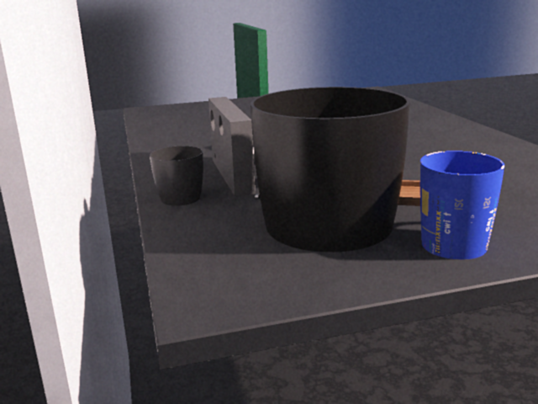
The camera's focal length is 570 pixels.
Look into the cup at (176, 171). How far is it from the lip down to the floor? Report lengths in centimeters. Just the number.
6.9
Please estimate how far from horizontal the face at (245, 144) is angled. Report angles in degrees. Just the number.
90
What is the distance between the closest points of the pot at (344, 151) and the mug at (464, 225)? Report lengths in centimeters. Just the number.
2.2
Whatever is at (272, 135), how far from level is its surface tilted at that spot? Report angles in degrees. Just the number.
89
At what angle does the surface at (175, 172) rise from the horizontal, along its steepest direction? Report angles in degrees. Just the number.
87
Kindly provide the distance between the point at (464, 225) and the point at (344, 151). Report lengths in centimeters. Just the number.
15.6
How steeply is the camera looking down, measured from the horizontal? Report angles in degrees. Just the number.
21
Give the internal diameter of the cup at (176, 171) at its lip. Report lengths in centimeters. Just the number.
7.5
